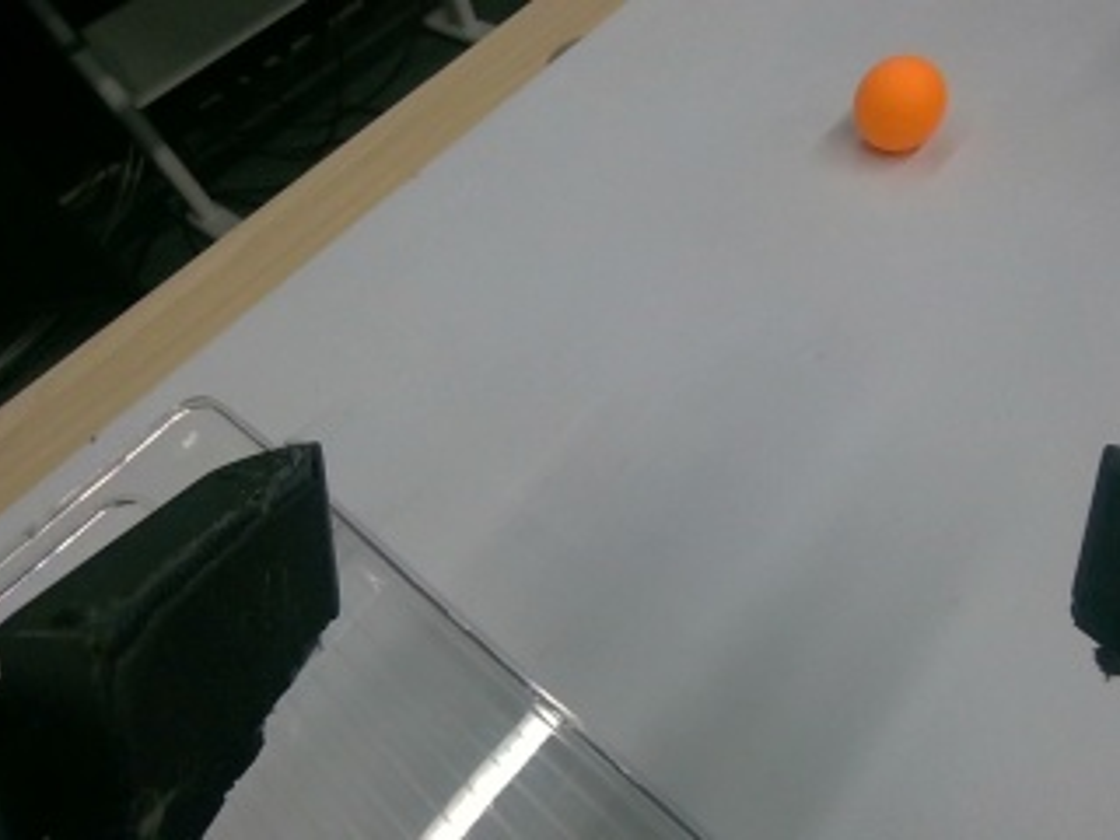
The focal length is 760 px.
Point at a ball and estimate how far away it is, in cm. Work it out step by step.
Pixel: (901, 103)
Edge pixels: (899, 57), (899, 155)
Apparent size = 155 - 57 = 98 px
True size ≈ 4.2 cm
Distance from the camera = focal length × true size / apparent size = 760 × 4.2 / 98 = 32.6 cm
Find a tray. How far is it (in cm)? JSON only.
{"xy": [400, 698], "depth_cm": 25.4}
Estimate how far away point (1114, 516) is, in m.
0.076
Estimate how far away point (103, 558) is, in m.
0.065
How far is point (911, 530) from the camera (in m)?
0.256
